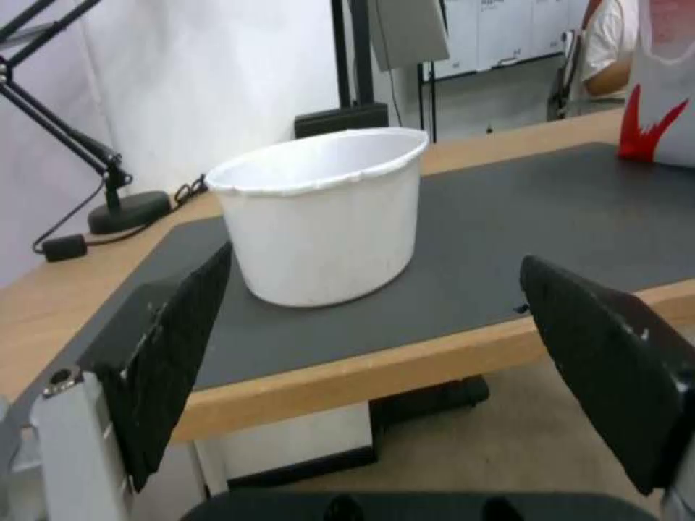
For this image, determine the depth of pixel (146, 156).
816 mm
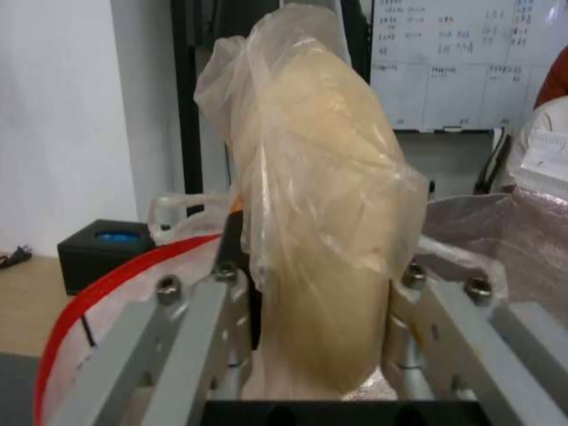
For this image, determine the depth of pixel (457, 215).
235 mm
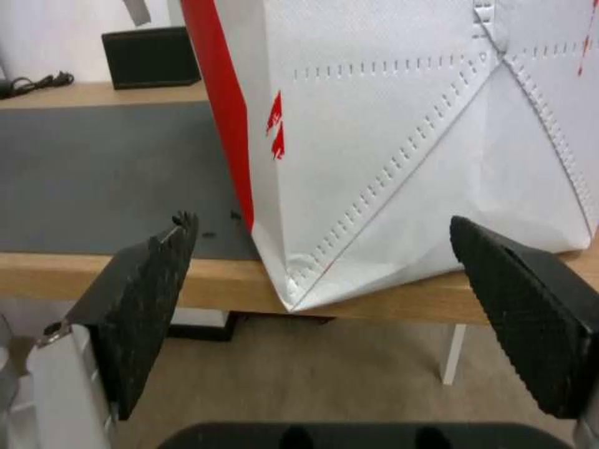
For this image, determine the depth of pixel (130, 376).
79 mm
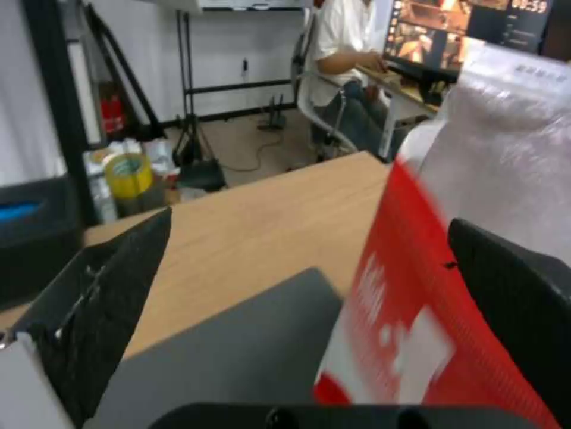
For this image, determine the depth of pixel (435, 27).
1325 mm
